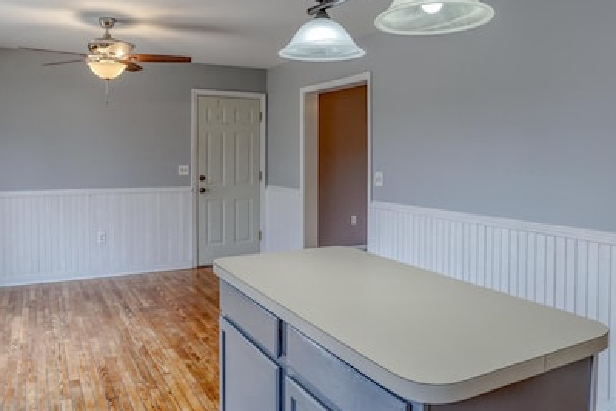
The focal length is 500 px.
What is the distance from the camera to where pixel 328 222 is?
631 centimetres

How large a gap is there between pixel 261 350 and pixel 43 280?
13.6 ft

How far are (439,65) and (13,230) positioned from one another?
14.0ft

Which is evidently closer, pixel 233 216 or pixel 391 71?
pixel 391 71

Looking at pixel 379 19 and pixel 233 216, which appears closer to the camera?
pixel 379 19

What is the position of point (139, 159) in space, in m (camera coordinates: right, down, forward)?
(-1.83, -0.51, 5.41)

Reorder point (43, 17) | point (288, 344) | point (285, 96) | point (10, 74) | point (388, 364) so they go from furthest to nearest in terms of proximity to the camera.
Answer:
point (285, 96) > point (10, 74) > point (43, 17) > point (288, 344) > point (388, 364)

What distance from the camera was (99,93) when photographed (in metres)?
5.11

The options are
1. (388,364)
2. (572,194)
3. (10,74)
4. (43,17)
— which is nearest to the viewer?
(388,364)

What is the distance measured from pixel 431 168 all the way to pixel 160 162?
313 centimetres

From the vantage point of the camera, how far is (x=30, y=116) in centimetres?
488

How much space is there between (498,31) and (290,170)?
2971 millimetres

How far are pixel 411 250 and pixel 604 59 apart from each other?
6.19 feet

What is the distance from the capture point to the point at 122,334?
375cm

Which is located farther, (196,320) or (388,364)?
(196,320)

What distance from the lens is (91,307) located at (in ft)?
14.3

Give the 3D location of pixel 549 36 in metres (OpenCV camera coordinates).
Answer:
(1.36, -0.96, 2.77)

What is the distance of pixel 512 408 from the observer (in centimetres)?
124

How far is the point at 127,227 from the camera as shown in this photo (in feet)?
17.8

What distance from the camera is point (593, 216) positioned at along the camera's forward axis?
8.78ft

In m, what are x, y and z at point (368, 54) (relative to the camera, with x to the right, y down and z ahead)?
(0.52, -1.30, 4.22)

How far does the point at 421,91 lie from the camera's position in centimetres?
369

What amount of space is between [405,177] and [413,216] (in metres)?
0.30
